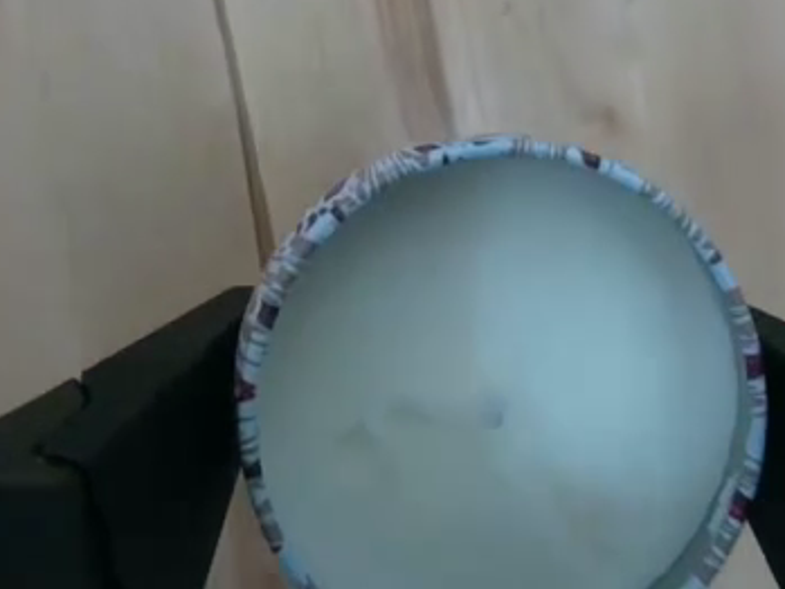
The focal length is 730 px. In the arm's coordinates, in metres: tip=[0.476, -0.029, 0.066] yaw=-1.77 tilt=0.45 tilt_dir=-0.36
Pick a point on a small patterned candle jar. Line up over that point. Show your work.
Small patterned candle jar: at (498, 378)
Going straight down, the gripper lands at: (478, 320)
Error right in the picture ≈ -0.002 m
Error up in the picture ≈ -0.005 m
Picture right, in the arm's axes = (cos(yaw), sin(yaw)) = (cos(-1.77), sin(-1.77)) = (-0.198, -0.980)
Picture up, in the arm's axes = (-sin(yaw), cos(yaw)) = (0.980, -0.198)
Move = error right × picture right + error up × picture up = -0.002 × (-0.198, -0.980) + (-0.005) × (0.980, -0.198) = (-0.005, 0.003) m
New position = tip + move = (0.476, -0.029) + (-0.005, 0.003) = (0.471, -0.026) m
Length of the move = √((-0.005)² + 0.003²) = 0.006 m
Lined up before moving (within 0.02 m)? 0.006 < 0.02, so yes
